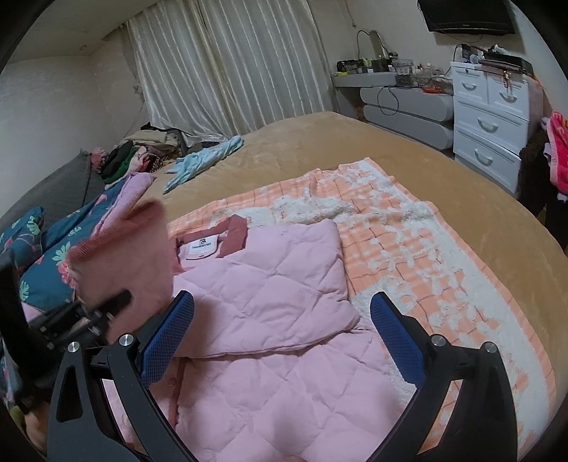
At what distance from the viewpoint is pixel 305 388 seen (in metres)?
0.19

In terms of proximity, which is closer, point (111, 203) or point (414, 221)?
point (414, 221)

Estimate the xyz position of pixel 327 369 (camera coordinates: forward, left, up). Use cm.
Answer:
(20.1, -5.0, -14.9)

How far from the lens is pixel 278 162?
793mm

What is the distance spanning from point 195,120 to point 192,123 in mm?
53

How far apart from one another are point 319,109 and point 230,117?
3.644 ft

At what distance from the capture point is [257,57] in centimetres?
190.6

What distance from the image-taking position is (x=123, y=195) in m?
1.06

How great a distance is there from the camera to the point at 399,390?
16.9 centimetres

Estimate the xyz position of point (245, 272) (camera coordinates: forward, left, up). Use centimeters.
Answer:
(32.6, 5.7, -5.9)

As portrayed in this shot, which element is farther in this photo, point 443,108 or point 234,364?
point 443,108

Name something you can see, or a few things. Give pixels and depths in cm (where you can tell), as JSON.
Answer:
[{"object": "orange-and-white checked blanket", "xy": [408, 231], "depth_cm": 34.6}, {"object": "tan bed cover", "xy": [355, 141], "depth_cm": 75.8}, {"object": "teal floral quilt", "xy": [45, 256]}, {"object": "light blue garment", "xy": [202, 160], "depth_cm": 104.2}, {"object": "pink quilted jacket", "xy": [276, 284], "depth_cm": 29.5}, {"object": "grey dressing table", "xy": [408, 99], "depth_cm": 115.6}]

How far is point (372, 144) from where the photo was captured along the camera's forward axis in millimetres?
690

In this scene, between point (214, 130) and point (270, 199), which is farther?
point (214, 130)

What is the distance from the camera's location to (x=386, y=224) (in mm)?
375

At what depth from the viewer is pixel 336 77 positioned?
82.63 inches

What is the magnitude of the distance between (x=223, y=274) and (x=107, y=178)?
2142 mm

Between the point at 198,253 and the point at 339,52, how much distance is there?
116.23 inches
